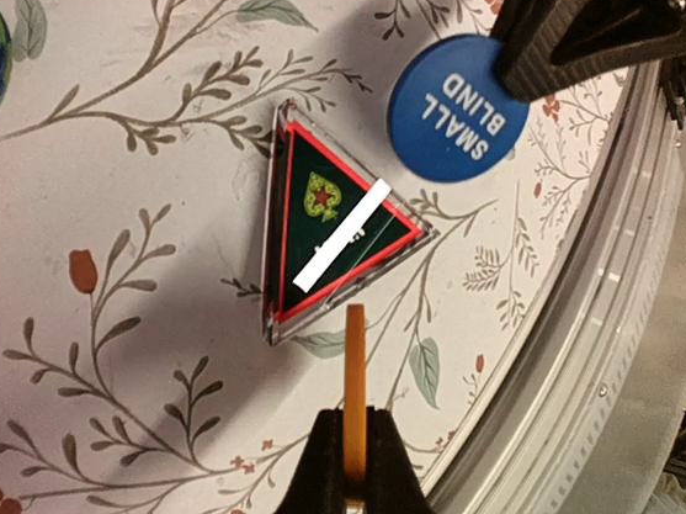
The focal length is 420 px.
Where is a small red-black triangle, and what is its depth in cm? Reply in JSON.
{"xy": [315, 187], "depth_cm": 12.1}
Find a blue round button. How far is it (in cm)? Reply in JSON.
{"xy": [456, 122], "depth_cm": 11.8}
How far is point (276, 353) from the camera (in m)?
0.119
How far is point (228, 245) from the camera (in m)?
0.112
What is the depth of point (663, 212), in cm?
31.3
